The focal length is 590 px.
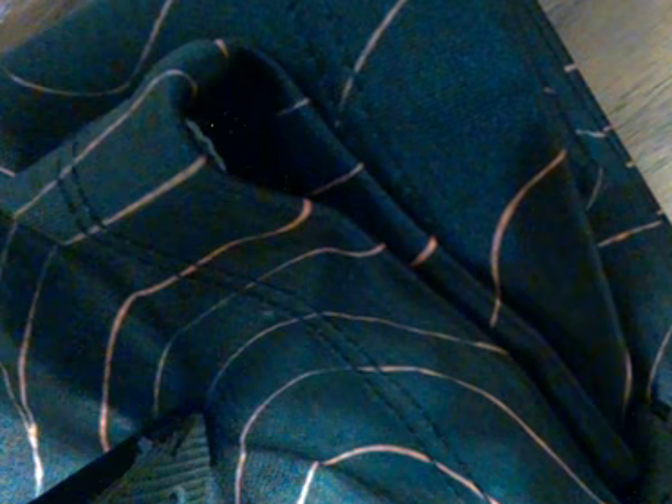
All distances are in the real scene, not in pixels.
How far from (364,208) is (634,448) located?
0.055 m

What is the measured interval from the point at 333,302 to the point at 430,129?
2.8 centimetres

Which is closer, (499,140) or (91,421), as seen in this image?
(499,140)

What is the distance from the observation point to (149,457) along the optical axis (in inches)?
3.20

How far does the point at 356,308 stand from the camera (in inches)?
3.29

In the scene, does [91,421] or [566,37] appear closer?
[566,37]

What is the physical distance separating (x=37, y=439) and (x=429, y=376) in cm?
6.4

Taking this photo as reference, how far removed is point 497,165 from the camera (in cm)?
7.6

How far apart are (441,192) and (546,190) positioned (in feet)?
0.046

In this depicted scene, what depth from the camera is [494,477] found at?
0.082 meters

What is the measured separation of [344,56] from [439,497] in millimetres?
65

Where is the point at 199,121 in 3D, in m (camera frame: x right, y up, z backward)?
(-0.018, 0.017, -0.080)

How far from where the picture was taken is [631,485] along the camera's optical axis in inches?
3.20

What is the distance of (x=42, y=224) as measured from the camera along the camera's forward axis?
3.44 inches

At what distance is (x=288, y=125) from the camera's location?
7.9 centimetres

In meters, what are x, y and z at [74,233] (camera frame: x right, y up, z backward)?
(-0.036, 0.003, -0.087)

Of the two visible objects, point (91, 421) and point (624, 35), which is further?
point (91, 421)

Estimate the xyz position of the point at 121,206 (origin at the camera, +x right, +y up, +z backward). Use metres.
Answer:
(-0.028, 0.006, -0.083)

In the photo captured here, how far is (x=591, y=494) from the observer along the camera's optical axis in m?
0.078

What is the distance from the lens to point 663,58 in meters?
0.074

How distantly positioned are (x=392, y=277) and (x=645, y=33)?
0.048 m
